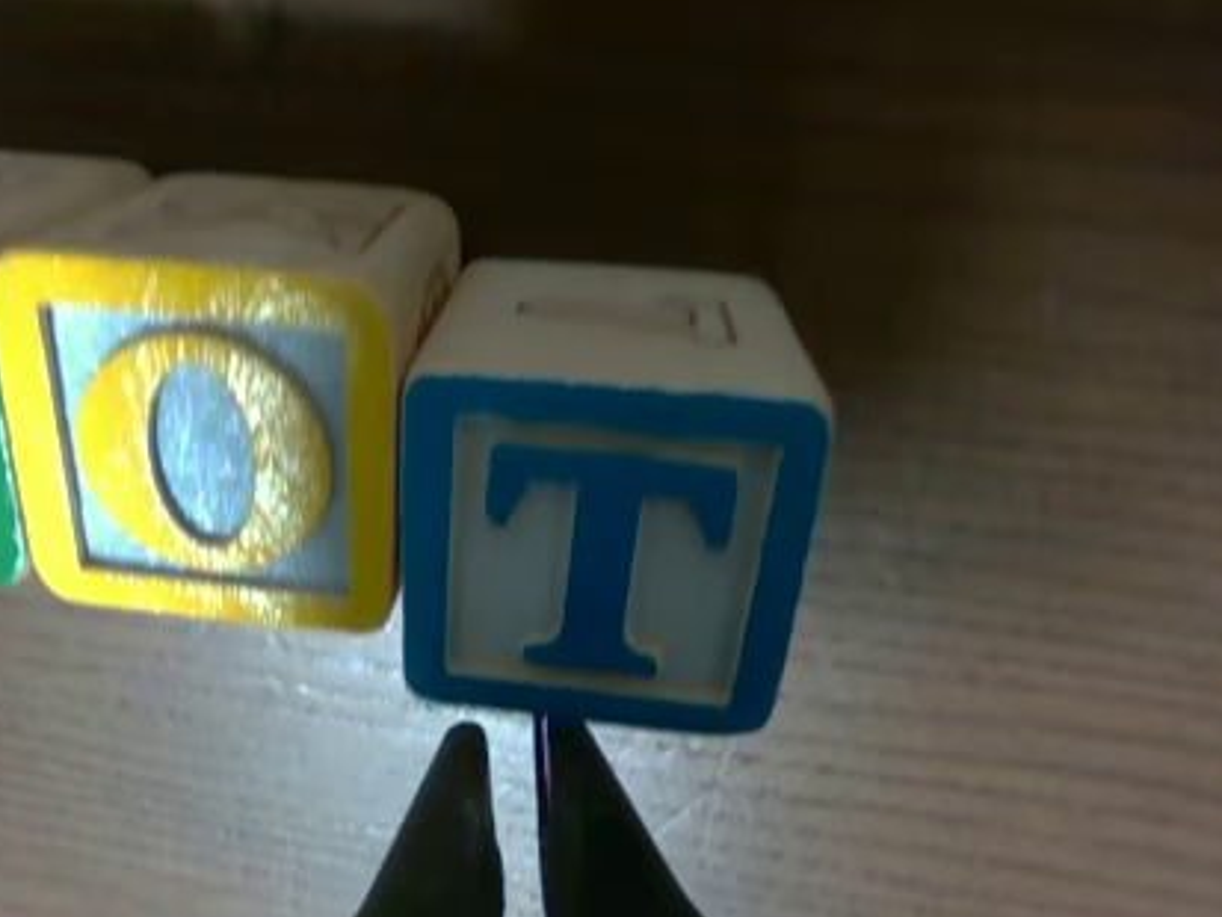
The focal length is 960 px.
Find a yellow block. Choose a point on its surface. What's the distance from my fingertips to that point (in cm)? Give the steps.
Where the fingertips would meet: pixel (488, 803), depth ≈ 9.5 cm
Yellow block: pixel (81, 445), depth ≈ 7.2 cm
Forward = object depth − fingertip depth = 7.2 − 9.5 = -2.3 cm
Right of the fingertips ≈ -3.0 cm
Down from the fingertips ≈ -3.5 cm
Total distance = √(forward² + right² + down²) = √((-2.3)² + (-3.0)² + (-3.5)²) = 5.2 cm
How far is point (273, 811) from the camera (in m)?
0.129
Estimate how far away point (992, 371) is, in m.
0.092
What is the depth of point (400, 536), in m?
0.073
